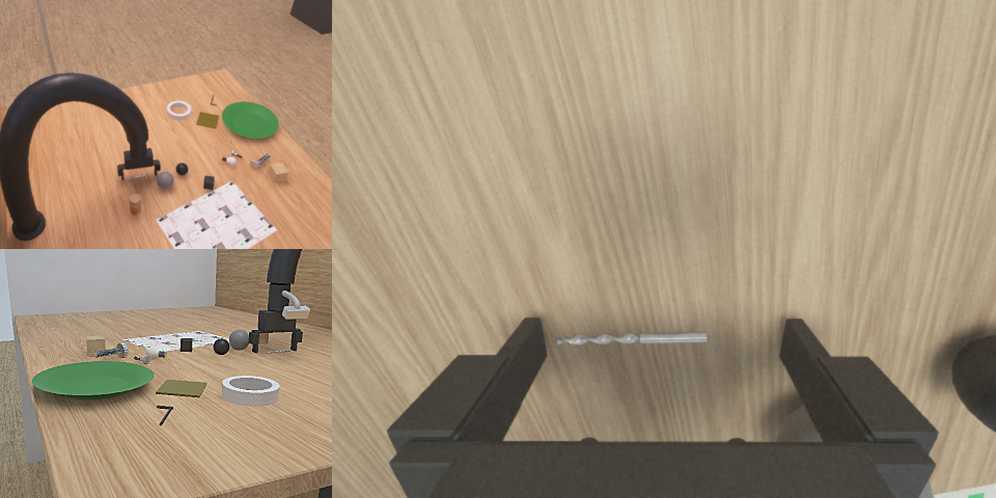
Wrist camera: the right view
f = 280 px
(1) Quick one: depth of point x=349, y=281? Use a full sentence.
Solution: The camera sees point x=349, y=281 at a depth of 119 millimeters.
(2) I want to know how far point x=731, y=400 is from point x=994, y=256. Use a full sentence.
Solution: The distance from point x=731, y=400 to point x=994, y=256 is 128 millimeters.
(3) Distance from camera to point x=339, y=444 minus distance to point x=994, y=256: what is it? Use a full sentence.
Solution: Taking point x=994, y=256 as the reference, point x=339, y=444 is farther away by 44 millimeters.
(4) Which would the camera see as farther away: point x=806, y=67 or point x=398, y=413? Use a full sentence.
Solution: Comparing point x=398, y=413 and point x=806, y=67, the more distant object is point x=398, y=413.
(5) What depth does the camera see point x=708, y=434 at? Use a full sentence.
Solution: In camera coordinates, point x=708, y=434 has a depth of 154 millimeters.
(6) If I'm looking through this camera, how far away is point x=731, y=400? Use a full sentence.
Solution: From the lens, point x=731, y=400 is about 145 millimeters away.
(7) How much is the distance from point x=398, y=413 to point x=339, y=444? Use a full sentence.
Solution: The direct distance between point x=398, y=413 and point x=339, y=444 works out to 49 millimeters.
